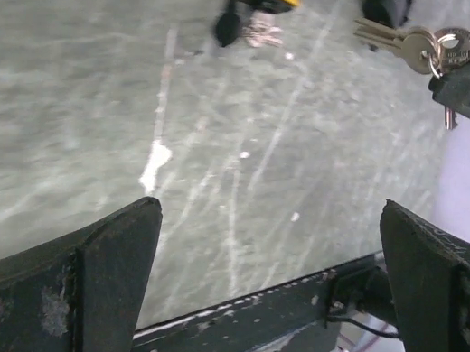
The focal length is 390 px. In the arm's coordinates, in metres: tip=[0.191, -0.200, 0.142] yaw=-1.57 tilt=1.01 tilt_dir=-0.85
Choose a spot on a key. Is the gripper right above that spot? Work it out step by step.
Key: at (412, 45)
Spot straight below the gripper: (100, 145)
Error right in the picture ≈ 0.060 m
Error up in the picture ≈ 0.060 m
Picture right, in the arm's axes = (cos(yaw), sin(yaw)) = (cos(-1.57), sin(-1.57)) = (0.001, -1.000)
Picture up, in the arm's axes = (-sin(yaw), cos(yaw)) = (1.000, 0.001)
Move = error right × picture right + error up × picture up = 0.060 × (0.001, -1.000) + 0.060 × (1.000, 0.001) = (0.060, -0.060) m
New position = tip + move = (0.191, -0.200) + (0.060, -0.060) = (0.251, -0.260) m
Distance to move = √(0.060² + (-0.060)²) = 0.085 m
Lined up (within 0.02 m)? 0.085 ≥ 0.02, so no
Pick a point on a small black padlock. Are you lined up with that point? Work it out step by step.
Small black padlock: at (389, 0)
Spot straight below the gripper: (100, 145)
Error right in the picture ≈ 0.296 m
Error up in the picture ≈ 0.105 m
Picture right, in the arm's axes = (cos(yaw), sin(yaw)) = (cos(-1.57), sin(-1.57)) = (0.001, -1.000)
Picture up, in the arm's axes = (-sin(yaw), cos(yaw)) = (1.000, 0.001)
Move = error right × picture right + error up × picture up = 0.296 × (0.001, -1.000) + 0.105 × (1.000, 0.001) = (0.105, -0.296) m
New position = tip + move = (0.191, -0.200) + (0.105, -0.296) = (0.296, -0.496) m
Distance to move = √(0.105² + (-0.296)²) = 0.314 m
Lined up (within 0.02 m)? 0.314 ≥ 0.02, so no
